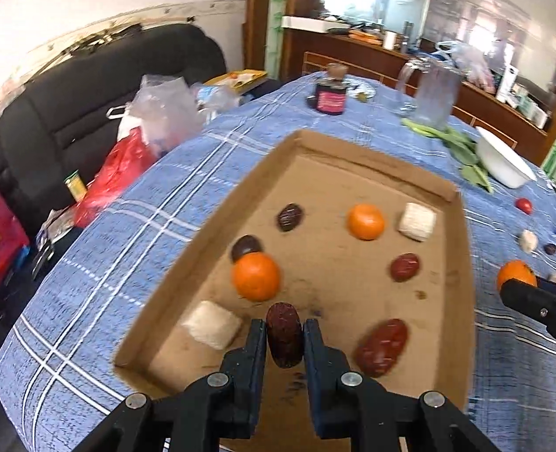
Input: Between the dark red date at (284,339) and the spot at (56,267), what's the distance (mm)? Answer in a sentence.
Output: The 3D distance between the dark red date at (284,339) and the spot at (56,267) comes to 216 mm.
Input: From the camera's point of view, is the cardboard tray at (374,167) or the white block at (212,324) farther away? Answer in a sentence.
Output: Measured from the camera, the farther of the white block at (212,324) and the cardboard tray at (374,167) is the cardboard tray.
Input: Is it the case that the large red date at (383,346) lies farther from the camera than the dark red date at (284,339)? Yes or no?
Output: Yes.
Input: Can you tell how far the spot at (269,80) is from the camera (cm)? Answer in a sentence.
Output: Relative to the camera, the spot at (269,80) sits at a depth of 116.4 cm.
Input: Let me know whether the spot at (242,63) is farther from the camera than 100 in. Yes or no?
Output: No.
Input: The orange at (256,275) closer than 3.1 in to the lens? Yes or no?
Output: No.
